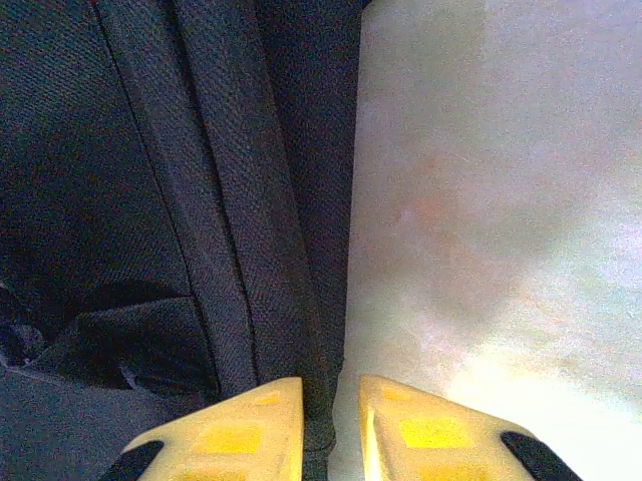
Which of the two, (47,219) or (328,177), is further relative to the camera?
(47,219)

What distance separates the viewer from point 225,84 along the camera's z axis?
0.088 metres

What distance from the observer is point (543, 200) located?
0.292ft

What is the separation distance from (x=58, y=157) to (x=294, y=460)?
0.157 metres

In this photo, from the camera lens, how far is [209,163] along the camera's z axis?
3.72 inches

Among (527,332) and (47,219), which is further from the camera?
(47,219)

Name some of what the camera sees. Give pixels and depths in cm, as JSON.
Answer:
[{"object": "student bag", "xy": [149, 200], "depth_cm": 15.7}]

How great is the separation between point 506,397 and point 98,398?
188mm

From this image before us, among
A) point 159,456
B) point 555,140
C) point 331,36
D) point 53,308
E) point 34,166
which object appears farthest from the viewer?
point 53,308

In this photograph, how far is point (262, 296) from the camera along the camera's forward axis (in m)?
0.101

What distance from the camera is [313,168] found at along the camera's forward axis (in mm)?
118

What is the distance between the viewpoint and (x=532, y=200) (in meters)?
0.090

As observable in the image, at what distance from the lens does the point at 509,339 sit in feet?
0.324

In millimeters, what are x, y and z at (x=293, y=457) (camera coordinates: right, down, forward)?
(-6, 40, 71)

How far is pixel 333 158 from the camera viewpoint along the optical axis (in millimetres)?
118

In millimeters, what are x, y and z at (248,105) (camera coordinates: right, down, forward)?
(-17, -31, 90)

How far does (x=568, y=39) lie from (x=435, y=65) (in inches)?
1.15
